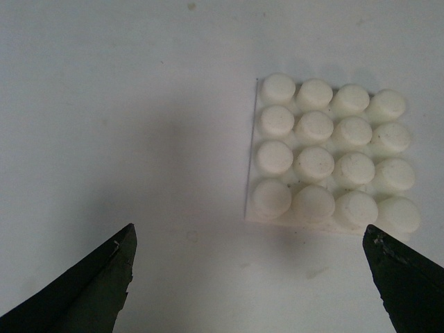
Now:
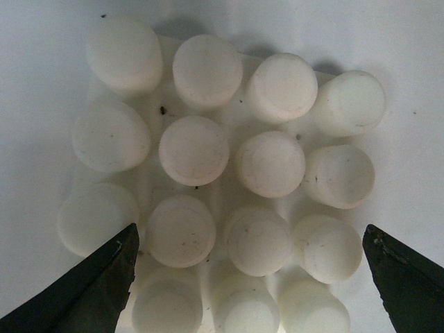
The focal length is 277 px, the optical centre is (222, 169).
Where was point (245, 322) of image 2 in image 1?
[359, 202]
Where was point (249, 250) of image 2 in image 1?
[353, 167]
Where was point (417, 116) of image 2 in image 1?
[426, 117]
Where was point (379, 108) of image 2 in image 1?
[403, 103]
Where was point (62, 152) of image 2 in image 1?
[243, 135]
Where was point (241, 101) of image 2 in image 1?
[329, 110]
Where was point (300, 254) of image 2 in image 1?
[379, 175]
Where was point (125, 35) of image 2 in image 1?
[280, 78]
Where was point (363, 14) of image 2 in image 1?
[382, 72]
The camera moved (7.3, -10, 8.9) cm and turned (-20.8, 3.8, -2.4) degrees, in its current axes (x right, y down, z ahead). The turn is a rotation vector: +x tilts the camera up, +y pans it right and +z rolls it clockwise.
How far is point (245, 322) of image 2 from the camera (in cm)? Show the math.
In image 1: (359, 202)
Lens distortion: small
Without the rotation = (359, 202) rotated by (20.8, -3.8, 2.4) degrees = (340, 106)
Disparity in y = 106 - 322 = -216 px
Pixels from centre = 106 - 169 = -63 px
Depth = (focal length * move down - pixels from centre * move ahead) / disparity = (277 * (-10) - (-63) * 8.9) / (-216) = (-2770 - (-560.7)) / (-216) = -2209.3 / (-216) = 10.2 cm
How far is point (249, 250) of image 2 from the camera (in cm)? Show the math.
In image 1: (353, 167)
Lens distortion: small
Without the rotation = (353, 167) rotated by (20.8, -3.8, 2.4) degrees = (341, 69)
Disparity in y = 69 - 250 = -181 px
Pixels from centre = 69 - 169 = -100 px
Depth = (focal length * move down - pixels from centre * move ahead) / disparity = (277 * (-10) - (-100) * 8.9) / (-181) = (-2770 - (-890)) / (-181) = -1880 / (-181) = 10.4 cm
